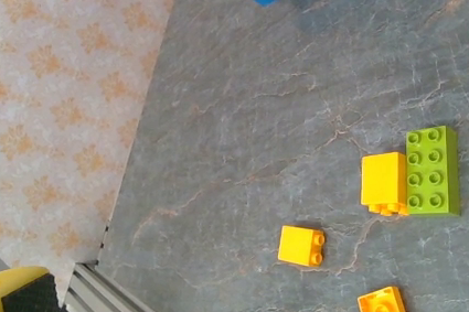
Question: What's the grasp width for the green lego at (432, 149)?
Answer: The green lego at (432, 149): about 3.4 centimeters.

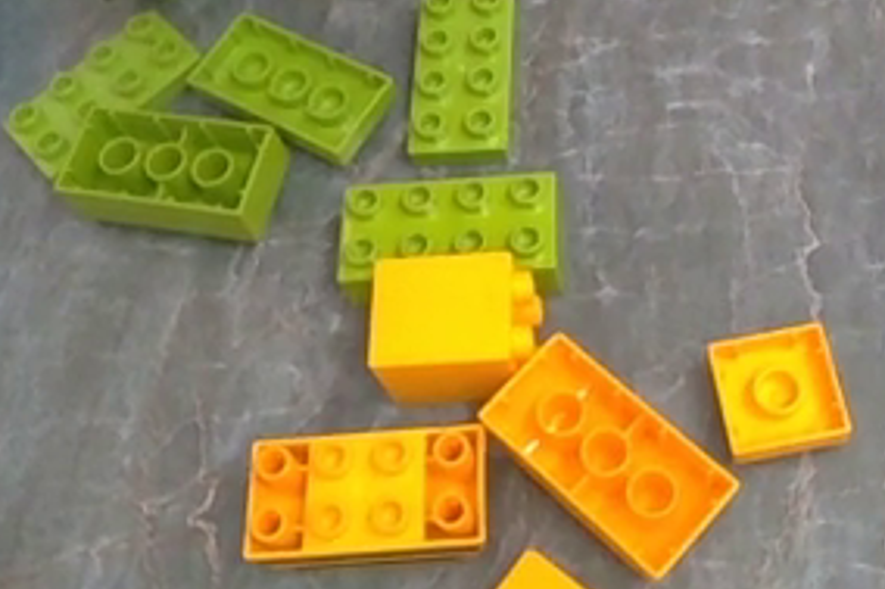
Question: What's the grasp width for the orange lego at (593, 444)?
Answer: The orange lego at (593, 444): about 3.3 centimeters.

